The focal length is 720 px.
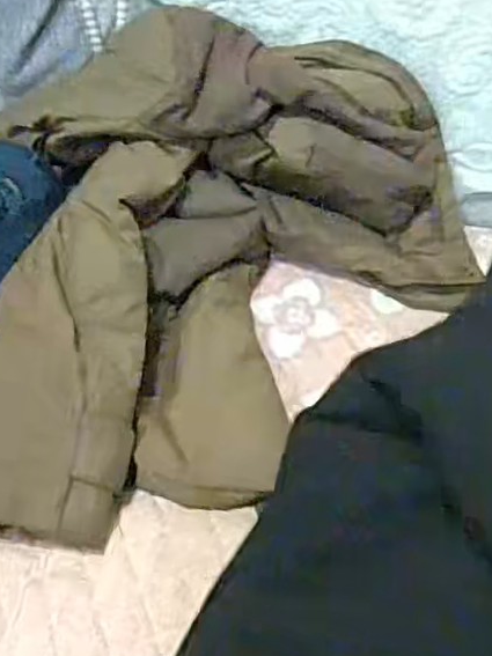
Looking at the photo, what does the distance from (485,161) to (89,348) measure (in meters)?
0.424

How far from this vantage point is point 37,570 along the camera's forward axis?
49.8 cm

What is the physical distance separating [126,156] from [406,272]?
0.273 metres

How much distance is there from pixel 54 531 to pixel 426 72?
52.3 centimetres

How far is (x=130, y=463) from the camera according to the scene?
1.720ft

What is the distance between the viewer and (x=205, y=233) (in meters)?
0.654

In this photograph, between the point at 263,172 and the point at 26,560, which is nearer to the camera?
the point at 26,560

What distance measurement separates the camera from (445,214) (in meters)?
0.708

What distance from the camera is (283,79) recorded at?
25.49 inches

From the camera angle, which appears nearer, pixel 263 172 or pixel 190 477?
pixel 190 477

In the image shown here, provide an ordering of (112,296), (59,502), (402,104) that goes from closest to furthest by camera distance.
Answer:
(59,502) < (112,296) < (402,104)

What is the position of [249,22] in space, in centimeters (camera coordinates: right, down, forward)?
(0.4, -30.8, 70.8)

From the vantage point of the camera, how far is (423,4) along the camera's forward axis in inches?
25.98

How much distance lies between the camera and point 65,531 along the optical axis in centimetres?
48.7

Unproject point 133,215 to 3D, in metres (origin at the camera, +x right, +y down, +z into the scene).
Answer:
(-0.094, -0.094, 0.598)

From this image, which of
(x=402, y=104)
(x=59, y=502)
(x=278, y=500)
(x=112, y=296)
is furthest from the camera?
(x=402, y=104)

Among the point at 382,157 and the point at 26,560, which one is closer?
the point at 26,560

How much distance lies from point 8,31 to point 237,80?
0.341 metres

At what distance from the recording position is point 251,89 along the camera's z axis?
2.126 ft

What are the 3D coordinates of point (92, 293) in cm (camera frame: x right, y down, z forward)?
(-12.2, -2.8, 56.5)

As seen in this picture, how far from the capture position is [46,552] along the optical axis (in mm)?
502

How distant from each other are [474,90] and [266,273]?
0.844ft

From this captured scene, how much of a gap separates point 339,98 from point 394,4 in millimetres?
112
